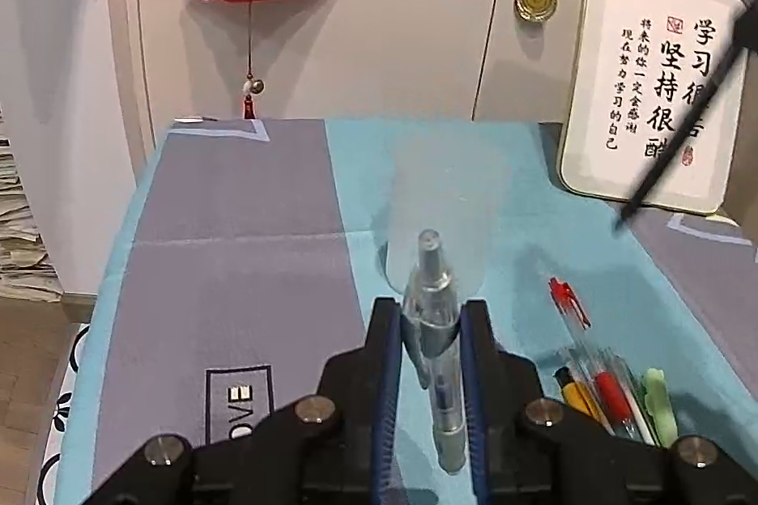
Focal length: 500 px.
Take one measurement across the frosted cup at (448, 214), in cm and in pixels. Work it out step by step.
Actual size ≈ 6.5 cm
Edges: (390, 209), (495, 218)
Size in the image = √((495 - 390)² + (218 - 209)²) = 105 px
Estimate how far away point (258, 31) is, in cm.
64.6
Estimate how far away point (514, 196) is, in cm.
45.5
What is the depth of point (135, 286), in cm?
29.2
